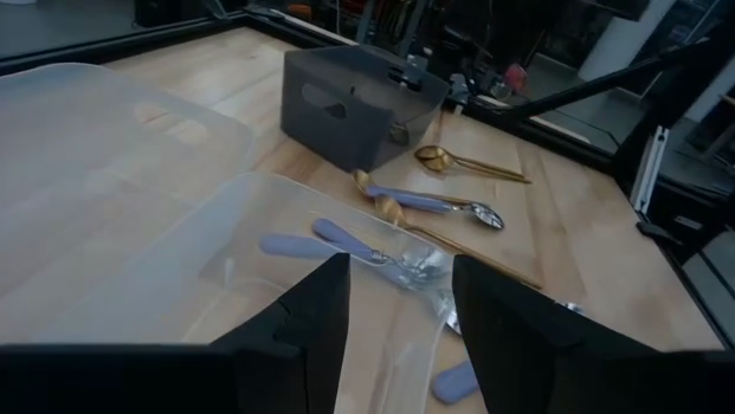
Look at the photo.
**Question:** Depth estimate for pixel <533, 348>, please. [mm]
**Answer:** 63 millimetres, roughly.

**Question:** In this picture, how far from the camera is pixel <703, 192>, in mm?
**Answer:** About 692 millimetres.

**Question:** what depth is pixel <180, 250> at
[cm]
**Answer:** Estimated at 25.1 centimetres.

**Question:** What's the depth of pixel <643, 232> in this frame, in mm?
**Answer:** Around 518 millimetres.

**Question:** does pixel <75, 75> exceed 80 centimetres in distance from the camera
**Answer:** nope

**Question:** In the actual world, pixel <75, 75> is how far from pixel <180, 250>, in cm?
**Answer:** approx 25.8 centimetres

